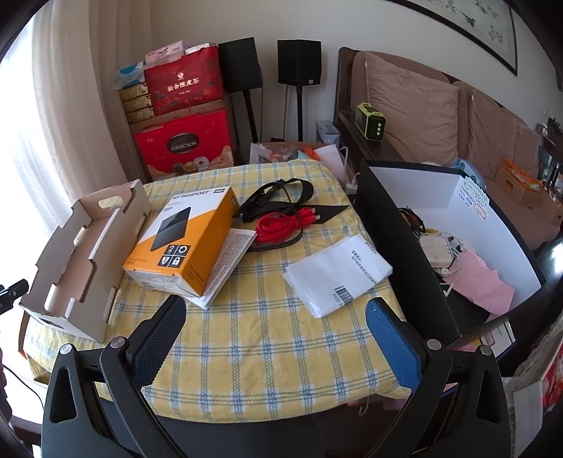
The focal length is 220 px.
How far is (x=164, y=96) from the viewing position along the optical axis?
0.583m

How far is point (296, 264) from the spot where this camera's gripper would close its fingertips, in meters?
0.115

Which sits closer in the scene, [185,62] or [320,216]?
[320,216]

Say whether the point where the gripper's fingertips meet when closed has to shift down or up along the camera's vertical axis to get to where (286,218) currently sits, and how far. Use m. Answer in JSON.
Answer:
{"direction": "up", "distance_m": 0.055}

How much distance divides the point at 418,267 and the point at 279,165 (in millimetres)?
304

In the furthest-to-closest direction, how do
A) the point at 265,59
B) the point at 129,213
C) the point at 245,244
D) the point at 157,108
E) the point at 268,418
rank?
the point at 265,59 → the point at 157,108 → the point at 129,213 → the point at 245,244 → the point at 268,418

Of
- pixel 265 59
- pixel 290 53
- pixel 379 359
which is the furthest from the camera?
pixel 265 59

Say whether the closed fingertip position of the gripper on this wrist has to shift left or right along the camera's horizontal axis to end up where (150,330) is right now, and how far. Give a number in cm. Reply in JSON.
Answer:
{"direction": "left", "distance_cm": 5.2}

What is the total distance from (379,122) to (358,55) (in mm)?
528

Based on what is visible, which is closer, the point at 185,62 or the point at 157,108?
the point at 185,62

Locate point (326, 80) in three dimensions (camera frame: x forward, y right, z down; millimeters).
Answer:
(875, 256, -776)

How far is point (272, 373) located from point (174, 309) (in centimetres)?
11.7

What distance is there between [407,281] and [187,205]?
0.291 metres

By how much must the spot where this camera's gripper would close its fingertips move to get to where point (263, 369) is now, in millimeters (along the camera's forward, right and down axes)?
(33, -13, 81)

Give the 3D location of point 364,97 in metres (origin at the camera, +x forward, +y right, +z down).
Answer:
(0.760, 0.387, -0.602)

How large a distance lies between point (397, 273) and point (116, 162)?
781 millimetres

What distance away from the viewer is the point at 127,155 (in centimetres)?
64.4

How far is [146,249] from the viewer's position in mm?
216

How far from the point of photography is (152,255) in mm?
205

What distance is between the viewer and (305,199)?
1.053 feet

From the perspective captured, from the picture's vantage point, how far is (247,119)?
946 mm

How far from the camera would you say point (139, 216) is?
0.979 ft

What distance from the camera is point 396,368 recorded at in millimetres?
65

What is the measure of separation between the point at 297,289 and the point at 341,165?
671 millimetres

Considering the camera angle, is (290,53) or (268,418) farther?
(290,53)

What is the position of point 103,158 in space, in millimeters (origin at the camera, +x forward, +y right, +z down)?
(471, -524, -228)

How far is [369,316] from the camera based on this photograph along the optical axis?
0.325ft
